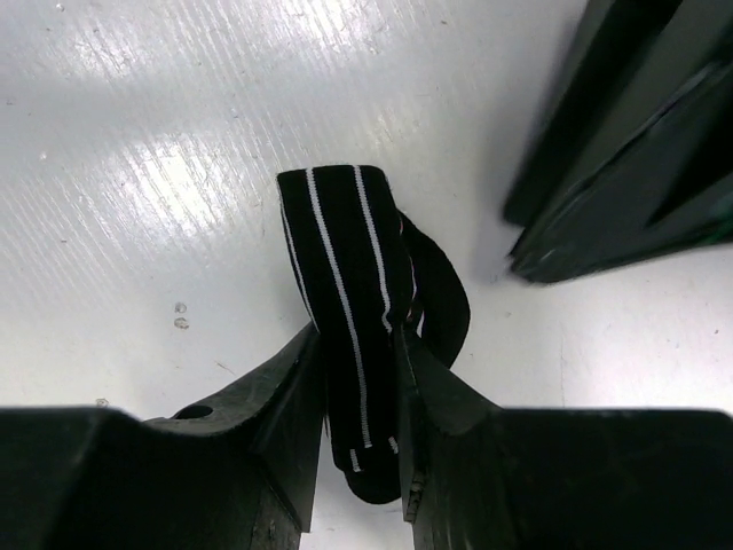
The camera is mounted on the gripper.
1. Which is nearer in depth, the surface at [44, 26] or the surface at [592, 314]?
the surface at [44, 26]
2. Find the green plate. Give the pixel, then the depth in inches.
not in the image
3. camera to the desk at [138, 171] distance pls
5.5 inches
4. The black striped sock at [344, 285] is how far from the surface at [383, 169]?
1.7 inches
5. Distance from the surface at [234, 274] to the surface at [485, 340]?
3.6 inches
